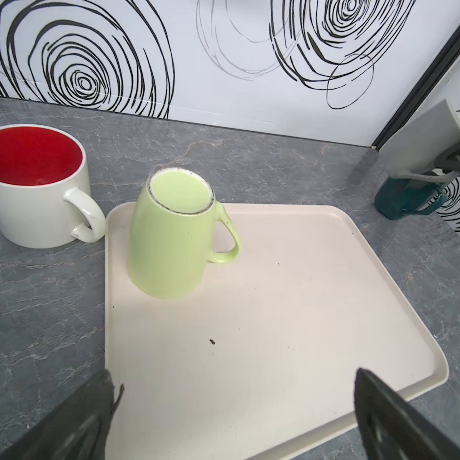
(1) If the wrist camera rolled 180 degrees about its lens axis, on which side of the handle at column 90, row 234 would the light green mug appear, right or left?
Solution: left
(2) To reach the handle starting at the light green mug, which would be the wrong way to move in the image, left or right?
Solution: right
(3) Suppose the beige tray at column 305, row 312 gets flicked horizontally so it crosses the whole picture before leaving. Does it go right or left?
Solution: left
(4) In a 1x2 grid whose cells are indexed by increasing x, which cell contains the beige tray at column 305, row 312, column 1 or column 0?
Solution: column 1
